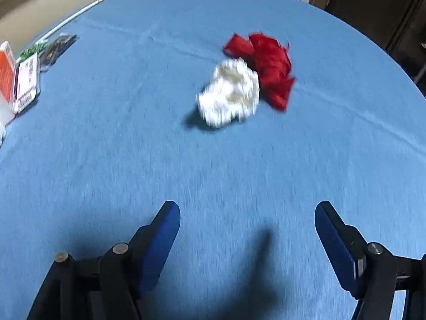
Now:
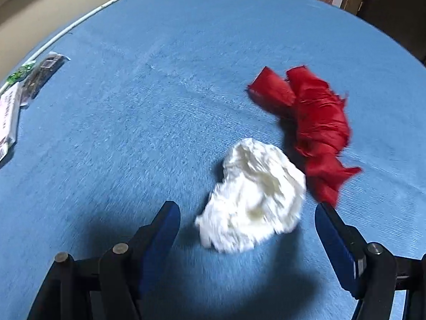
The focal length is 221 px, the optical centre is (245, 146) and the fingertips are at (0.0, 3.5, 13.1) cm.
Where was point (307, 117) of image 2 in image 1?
[261, 57]
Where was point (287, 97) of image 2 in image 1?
[249, 49]
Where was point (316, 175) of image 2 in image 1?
[267, 85]
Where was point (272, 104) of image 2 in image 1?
[240, 56]
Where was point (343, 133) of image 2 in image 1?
[286, 63]
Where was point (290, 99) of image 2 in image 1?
[250, 50]
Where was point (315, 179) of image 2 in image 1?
[267, 89]
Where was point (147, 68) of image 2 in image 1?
[150, 40]
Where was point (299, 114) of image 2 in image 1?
[256, 56]
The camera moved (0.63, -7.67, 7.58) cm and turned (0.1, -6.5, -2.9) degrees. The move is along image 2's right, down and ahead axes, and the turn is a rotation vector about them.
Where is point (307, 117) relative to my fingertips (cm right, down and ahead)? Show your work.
Match in image 1: (261, 57)
Lens distortion: too large to triangulate
Depth by eye: about 14.8 cm
Right of the camera: about 4.3 cm
Down from the camera: about -2.0 cm
From the fingertips = (right, down, depth) - fingertips = (4.3, -2.0, 14.8) - (0.0, 3.5, 13.1) = (4.3, -5.5, 1.7) cm
Between the fingers? no
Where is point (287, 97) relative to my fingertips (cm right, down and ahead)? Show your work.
Match in image 1: (249, 49)
Lens distortion: too large to triangulate
Depth by eye: about 16.4 cm
Right of the camera: about 3.2 cm
Down from the camera: about -3.8 cm
From the fingertips = (right, down, depth) - fingertips = (3.2, -3.8, 16.4) - (0.0, 3.5, 13.1) = (3.2, -7.3, 3.3) cm
Between the fingers? no
